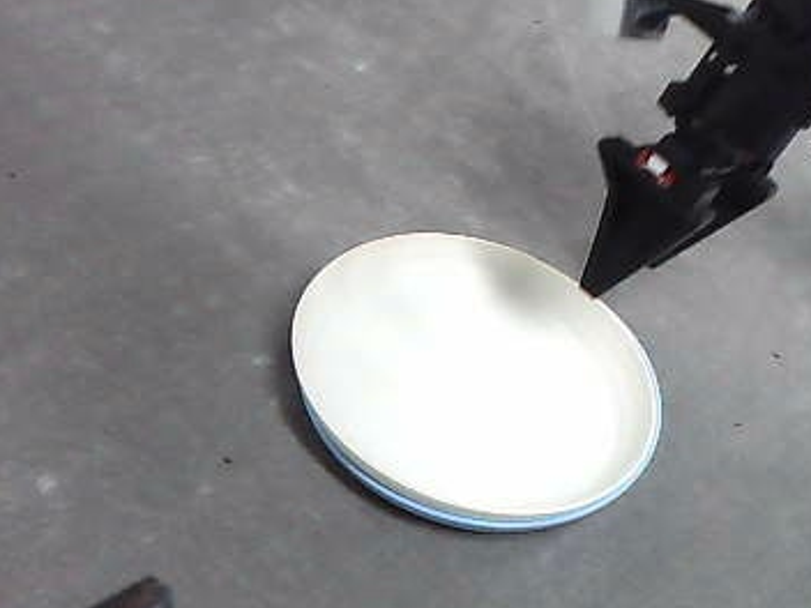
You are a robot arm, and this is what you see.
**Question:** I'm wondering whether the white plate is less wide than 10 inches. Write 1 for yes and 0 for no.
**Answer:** 1

